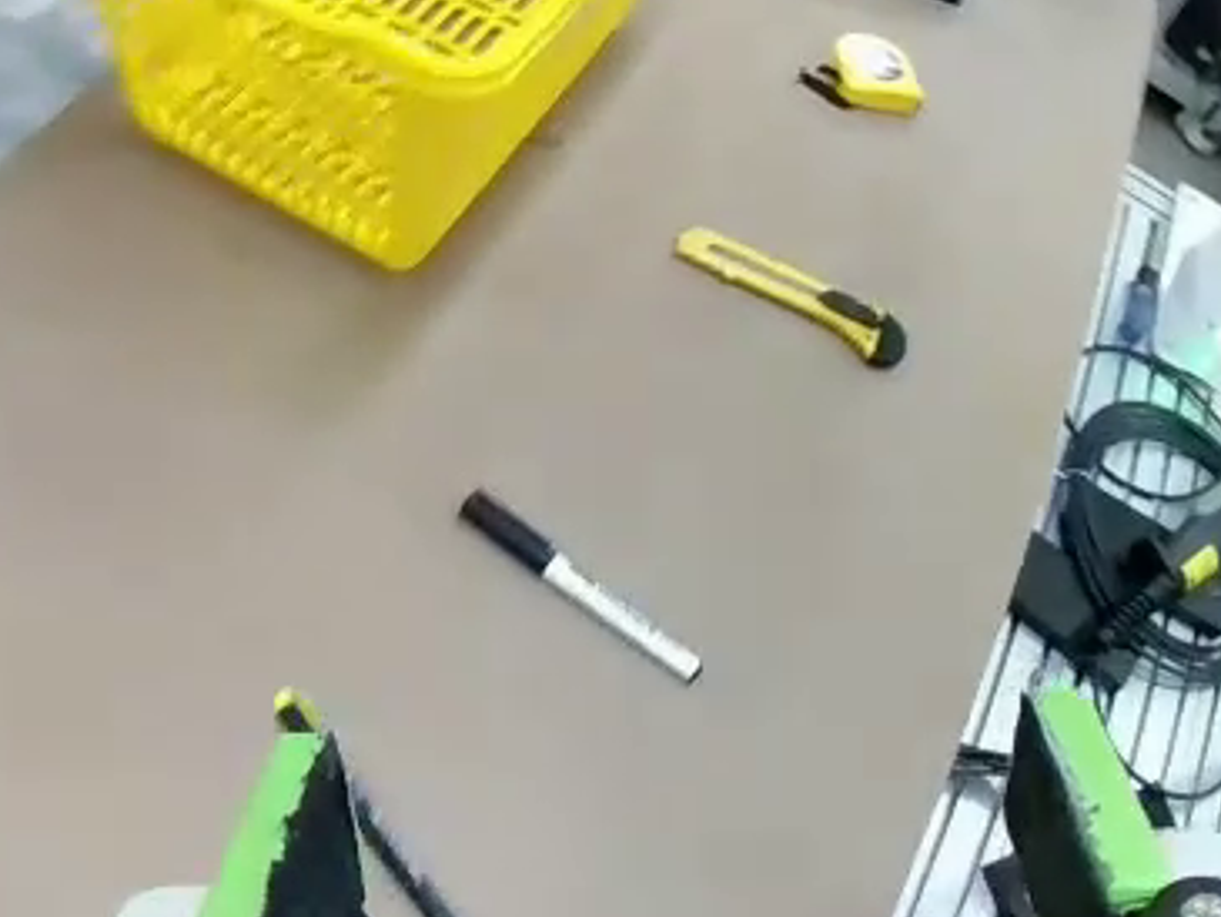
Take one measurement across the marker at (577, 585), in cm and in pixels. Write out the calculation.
Real size ≈ 13.9 cm
Opposite edges: (466, 499), (696, 678)
Size in the image = √((696 − 466)² + (678 − 499)²) = 291 px
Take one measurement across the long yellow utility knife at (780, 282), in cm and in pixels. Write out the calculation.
Real size ≈ 14.5 cm
Opposite edges: (690, 231), (905, 354)
Size in the image = √((905 − 690)² + (354 − 231)²) = 248 px
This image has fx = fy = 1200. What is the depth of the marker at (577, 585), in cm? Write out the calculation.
Distance = focal length × real size / size in the image = 1200 × 13.9 / 291 = 57.3 cm
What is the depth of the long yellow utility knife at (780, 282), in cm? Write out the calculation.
Distance = focal length × real size / size in the image = 1200 × 14.5 / 248 = 70.2 cm
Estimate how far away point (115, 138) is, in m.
0.64
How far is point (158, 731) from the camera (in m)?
0.49
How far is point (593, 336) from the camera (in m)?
0.65
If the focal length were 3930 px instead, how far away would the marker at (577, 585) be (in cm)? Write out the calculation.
Distance = focal length × real size / size in the image = 3930 × 13.9 / 291 = 187.7 cm
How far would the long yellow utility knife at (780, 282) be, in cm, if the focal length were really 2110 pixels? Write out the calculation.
Distance = focal length × real size / size in the image = 2110 × 14.5 / 248 = 123.4 cm
